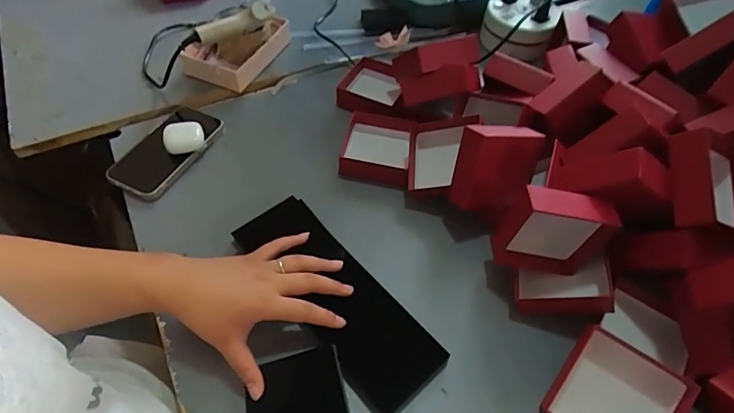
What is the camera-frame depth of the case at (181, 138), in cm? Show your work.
Edges: (162, 138), (204, 138)
Actual span parallel to the image plane ≈ 5.3 cm
Span in pixels = 204 − 162 = 42 px
Focal length ≈ 440 px
Distance from the camera = focal length × actual span / span in pixels = 440 × 5.3 / 42 = 55.5 cm
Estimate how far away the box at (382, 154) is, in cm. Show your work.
Edges: (342, 144), (408, 155)
Actual span parallel to the image plane ≈ 8.7 cm
Span in pixels = √((408 − 342)² + (155 − 144)²) = 67 px
Distance from the camera = focal length × actual span / span in pixels = 440 × 8.7 / 67 = 57.1 cm
